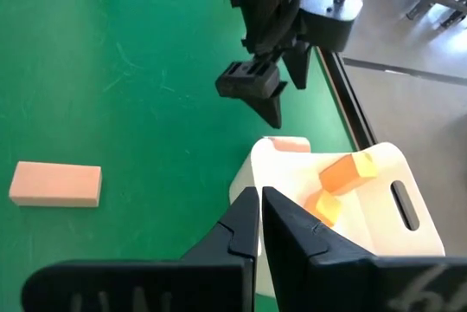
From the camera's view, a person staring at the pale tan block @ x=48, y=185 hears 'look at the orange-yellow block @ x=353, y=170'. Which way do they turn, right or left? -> right
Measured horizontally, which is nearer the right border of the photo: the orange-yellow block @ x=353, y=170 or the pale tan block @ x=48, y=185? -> the orange-yellow block
